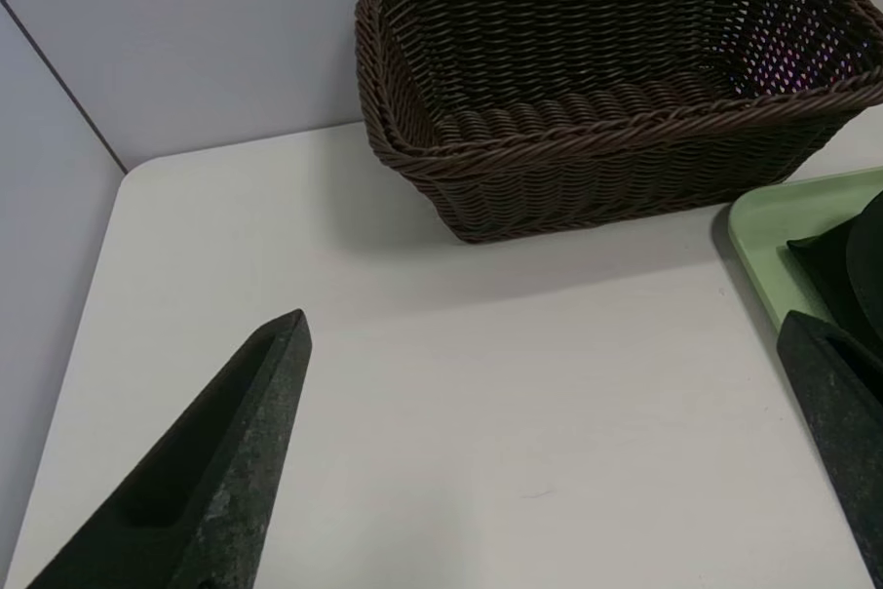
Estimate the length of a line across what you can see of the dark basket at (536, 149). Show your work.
True size ≈ 26.0 cm
Edge pixels: (365, 121), (847, 121)
Size in pixels = 847 − 365 = 482 px
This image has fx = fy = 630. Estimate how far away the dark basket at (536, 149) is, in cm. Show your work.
Distance = focal length × true size / size in pixels = 630 × 26.0 / 482 = 34.0 cm
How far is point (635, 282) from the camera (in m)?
0.388
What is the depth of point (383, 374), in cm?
36.9
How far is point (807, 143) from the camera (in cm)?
35.8
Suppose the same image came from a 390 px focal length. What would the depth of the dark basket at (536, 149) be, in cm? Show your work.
Distance = focal length × true size / size in pixels = 390 × 26.0 / 482 = 21.0 cm
